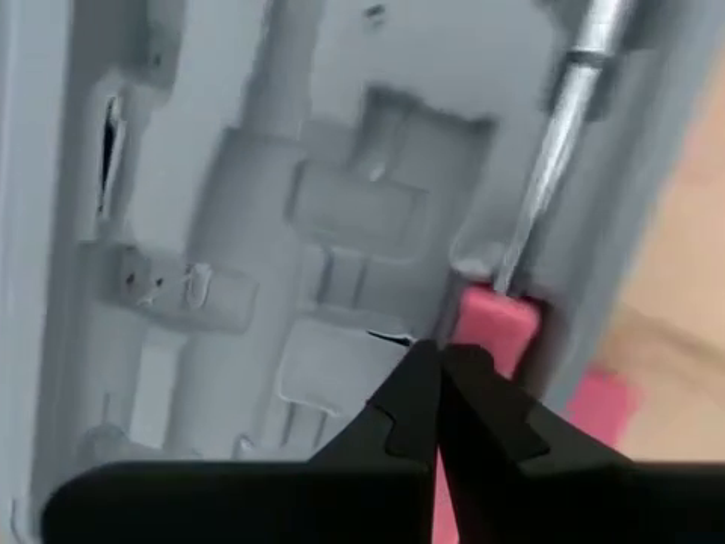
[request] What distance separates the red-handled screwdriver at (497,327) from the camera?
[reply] Approximately 0.100 meters.
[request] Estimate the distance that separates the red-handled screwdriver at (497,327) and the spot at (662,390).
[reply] Roughly 0.056 meters in a straight line.
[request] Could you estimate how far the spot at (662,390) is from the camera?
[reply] It's about 0.121 meters away.
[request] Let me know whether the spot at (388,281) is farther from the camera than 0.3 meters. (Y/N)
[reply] N
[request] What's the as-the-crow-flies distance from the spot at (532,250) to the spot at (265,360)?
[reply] 0.066 meters
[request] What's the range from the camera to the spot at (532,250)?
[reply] The camera is 0.099 meters from the spot at (532,250).
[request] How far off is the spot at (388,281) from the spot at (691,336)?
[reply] Roughly 0.077 meters.
